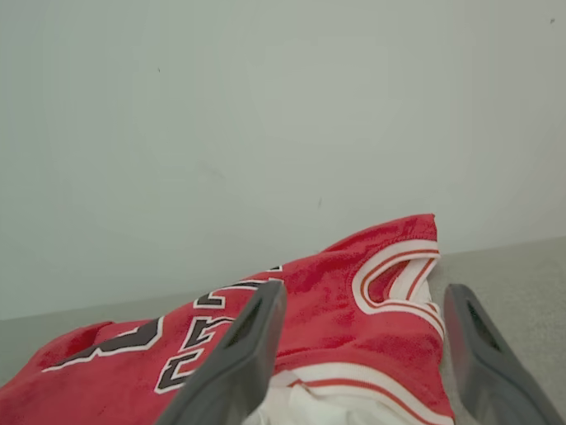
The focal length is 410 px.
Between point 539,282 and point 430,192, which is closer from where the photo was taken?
point 539,282

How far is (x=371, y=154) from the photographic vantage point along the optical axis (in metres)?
0.624

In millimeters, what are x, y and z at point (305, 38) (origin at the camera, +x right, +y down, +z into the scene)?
(32, -242, 584)

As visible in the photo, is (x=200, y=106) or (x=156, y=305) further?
(x=200, y=106)

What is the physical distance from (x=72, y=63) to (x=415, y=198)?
21.93 inches

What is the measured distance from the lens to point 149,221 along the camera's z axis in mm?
762

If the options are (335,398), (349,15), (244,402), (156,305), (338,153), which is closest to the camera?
(244,402)

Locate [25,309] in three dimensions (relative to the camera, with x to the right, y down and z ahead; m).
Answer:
(-0.513, 0.200, 0.914)

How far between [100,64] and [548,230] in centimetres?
74.6

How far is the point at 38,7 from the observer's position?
2.156ft

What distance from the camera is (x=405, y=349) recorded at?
0.224 metres

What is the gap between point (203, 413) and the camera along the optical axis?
0.235ft

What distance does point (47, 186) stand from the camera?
77.8 cm

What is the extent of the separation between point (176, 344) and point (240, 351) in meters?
0.203

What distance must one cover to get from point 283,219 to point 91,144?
32.6 centimetres

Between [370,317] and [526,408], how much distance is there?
21.0 centimetres

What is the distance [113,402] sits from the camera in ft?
0.835

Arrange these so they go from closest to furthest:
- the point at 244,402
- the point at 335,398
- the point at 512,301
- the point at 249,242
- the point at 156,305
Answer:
1. the point at 244,402
2. the point at 335,398
3. the point at 512,301
4. the point at 156,305
5. the point at 249,242

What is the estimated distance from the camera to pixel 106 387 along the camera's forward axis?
0.257 metres

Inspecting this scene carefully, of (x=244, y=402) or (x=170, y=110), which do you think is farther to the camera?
(x=170, y=110)

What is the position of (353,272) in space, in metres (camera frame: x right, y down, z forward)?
(0.057, 0.050, 0.329)

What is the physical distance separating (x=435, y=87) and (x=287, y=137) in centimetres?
23.5

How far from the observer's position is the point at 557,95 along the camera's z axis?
526 mm
